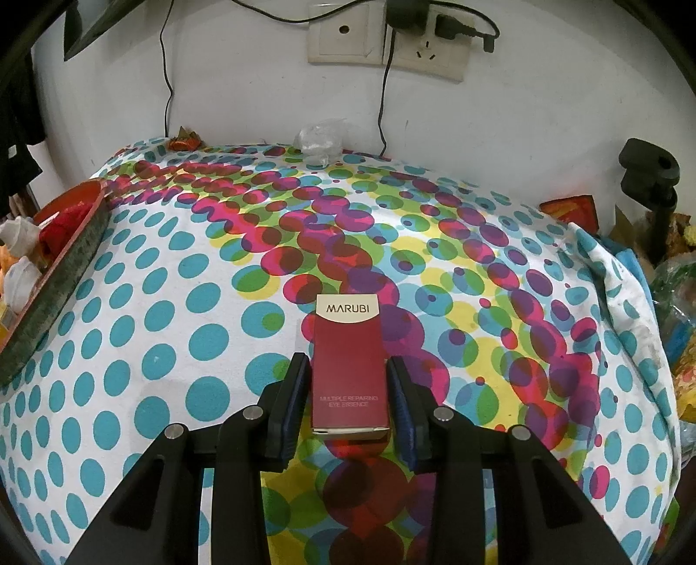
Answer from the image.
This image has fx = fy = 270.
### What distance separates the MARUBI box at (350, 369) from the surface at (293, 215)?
Roughly 130 millimetres

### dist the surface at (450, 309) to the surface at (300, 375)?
Roughly 89 millimetres

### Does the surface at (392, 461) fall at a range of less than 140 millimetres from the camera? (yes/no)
Yes

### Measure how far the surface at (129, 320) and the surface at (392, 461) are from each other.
Roughly 160 millimetres

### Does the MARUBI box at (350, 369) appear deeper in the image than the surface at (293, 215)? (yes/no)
No

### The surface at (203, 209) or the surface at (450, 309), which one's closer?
The surface at (450, 309)

